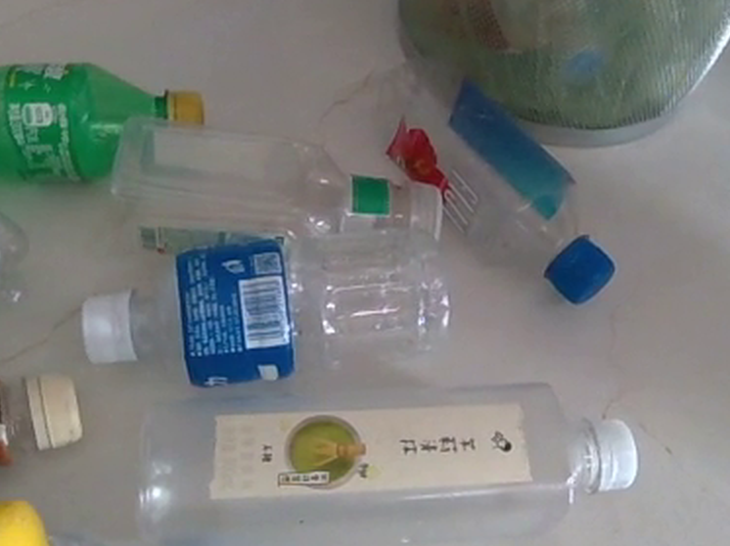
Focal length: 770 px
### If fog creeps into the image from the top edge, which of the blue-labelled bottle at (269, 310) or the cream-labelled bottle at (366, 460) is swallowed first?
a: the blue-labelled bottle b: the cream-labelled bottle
a

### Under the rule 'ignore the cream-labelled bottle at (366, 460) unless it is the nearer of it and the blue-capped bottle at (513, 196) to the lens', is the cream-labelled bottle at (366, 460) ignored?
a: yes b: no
b

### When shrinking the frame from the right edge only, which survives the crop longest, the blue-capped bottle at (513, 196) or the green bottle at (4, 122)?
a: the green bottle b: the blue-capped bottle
a

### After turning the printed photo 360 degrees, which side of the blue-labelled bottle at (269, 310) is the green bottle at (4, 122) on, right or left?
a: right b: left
b

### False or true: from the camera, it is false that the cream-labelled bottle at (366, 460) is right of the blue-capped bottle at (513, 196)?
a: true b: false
a

